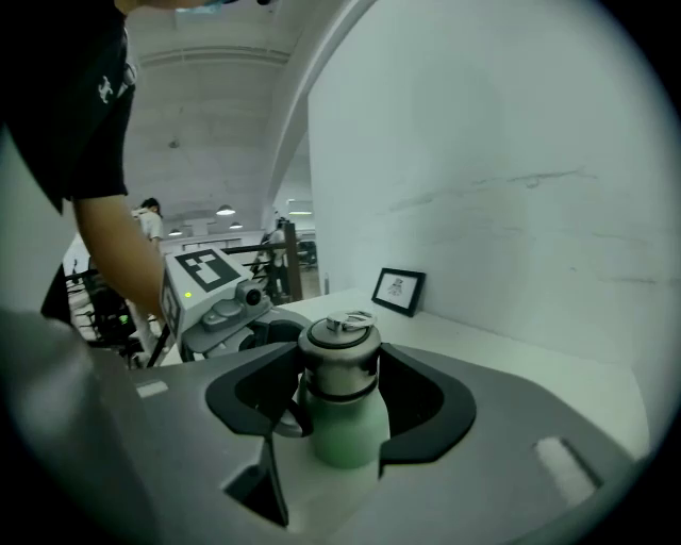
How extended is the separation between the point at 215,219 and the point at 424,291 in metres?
5.771

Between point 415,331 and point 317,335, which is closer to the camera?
point 317,335

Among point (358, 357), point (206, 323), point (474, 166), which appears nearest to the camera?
point (358, 357)

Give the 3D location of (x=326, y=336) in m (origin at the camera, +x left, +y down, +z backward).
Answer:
(0.008, 0.040, -0.087)

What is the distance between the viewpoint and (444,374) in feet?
0.167

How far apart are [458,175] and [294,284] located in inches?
88.64

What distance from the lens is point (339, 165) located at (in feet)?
2.120

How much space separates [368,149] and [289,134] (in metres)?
1.524

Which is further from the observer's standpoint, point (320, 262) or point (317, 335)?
point (320, 262)

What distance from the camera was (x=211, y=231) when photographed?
432.1 centimetres

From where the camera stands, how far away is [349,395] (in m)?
0.077

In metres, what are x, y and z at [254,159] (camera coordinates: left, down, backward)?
(2.071, -2.607, -3.164)

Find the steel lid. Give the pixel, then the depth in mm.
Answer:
(337, 350), 79 mm

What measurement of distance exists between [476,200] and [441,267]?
0.162 meters

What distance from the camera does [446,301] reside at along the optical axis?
0.330 meters

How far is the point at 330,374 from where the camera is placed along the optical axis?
77 mm

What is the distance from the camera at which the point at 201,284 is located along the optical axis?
0.360 ft

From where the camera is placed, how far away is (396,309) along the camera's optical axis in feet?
1.322
